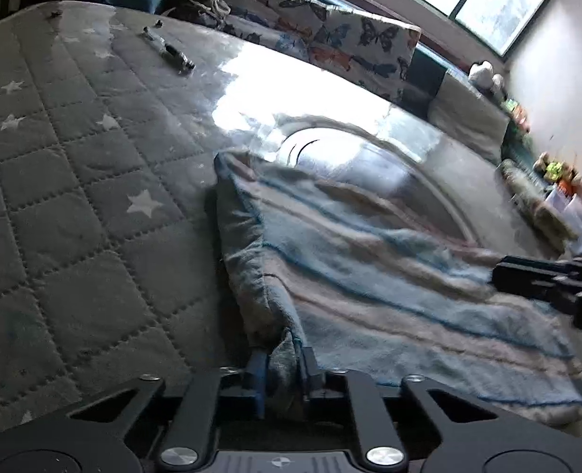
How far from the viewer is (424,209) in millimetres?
388

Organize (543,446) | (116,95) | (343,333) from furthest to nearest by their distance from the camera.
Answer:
(116,95)
(343,333)
(543,446)

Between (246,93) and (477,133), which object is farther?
(477,133)

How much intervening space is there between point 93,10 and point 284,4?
4.593 feet

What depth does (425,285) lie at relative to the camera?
0.914 ft

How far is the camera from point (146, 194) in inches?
8.83

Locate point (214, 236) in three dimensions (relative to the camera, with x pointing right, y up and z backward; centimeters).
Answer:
(-5.0, 0.1, -22.7)

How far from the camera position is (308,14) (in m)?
1.569

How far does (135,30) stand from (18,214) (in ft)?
1.250

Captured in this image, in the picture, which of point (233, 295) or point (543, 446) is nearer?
point (543, 446)

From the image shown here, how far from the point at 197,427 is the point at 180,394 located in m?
0.022

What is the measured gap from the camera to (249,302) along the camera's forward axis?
0.582ft

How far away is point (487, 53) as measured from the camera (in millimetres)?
2347

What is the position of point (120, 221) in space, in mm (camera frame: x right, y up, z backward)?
(-105, 11, -201)

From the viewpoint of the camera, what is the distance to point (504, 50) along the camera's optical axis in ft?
7.884

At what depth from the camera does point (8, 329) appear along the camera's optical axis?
0.422 ft

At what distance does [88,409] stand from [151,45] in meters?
0.459

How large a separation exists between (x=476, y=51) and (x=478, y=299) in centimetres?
293.0

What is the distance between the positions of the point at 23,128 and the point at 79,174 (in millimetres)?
82

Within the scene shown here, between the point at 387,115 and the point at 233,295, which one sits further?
the point at 387,115

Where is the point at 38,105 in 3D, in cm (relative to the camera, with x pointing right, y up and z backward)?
(-22.0, 12.3, -23.7)

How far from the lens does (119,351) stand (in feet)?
0.497

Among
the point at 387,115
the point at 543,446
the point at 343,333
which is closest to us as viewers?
the point at 543,446
